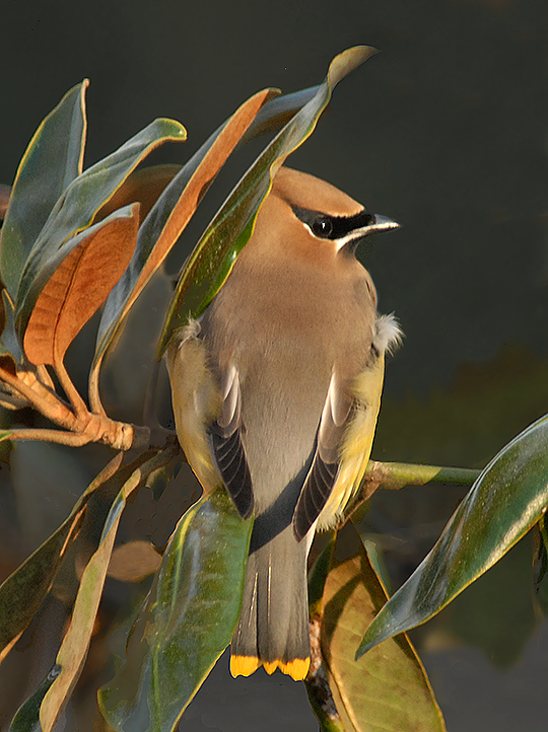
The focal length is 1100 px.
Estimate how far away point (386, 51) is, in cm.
43.9
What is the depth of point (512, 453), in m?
0.30
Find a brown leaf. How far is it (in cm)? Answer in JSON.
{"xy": [200, 185], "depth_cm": 31.7}
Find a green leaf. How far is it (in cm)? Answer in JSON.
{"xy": [247, 204], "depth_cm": 30.1}
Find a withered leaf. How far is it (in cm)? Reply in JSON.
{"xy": [80, 287], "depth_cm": 31.8}
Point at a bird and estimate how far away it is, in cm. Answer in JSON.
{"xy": [284, 397], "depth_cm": 35.9}
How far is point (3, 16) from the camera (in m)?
0.44
